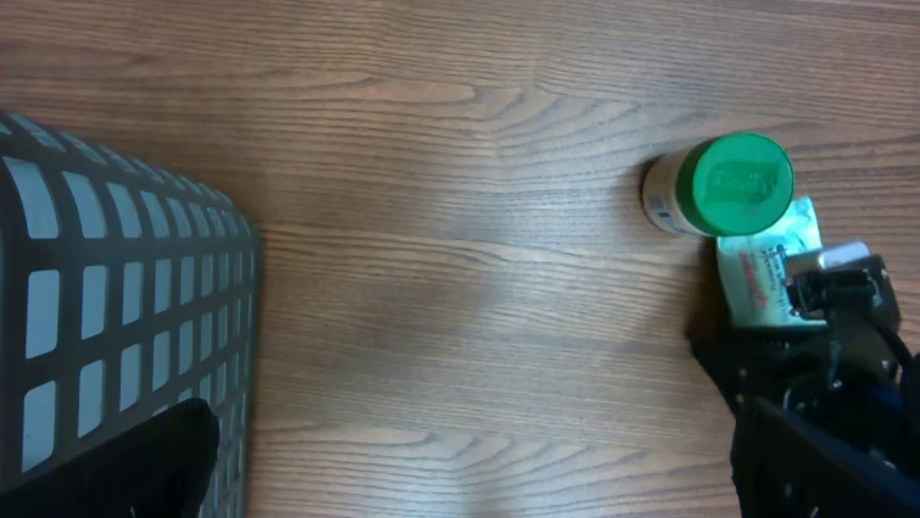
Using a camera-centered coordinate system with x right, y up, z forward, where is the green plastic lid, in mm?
(174, 52, 293)
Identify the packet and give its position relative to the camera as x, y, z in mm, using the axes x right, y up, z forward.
(212, 4, 338)
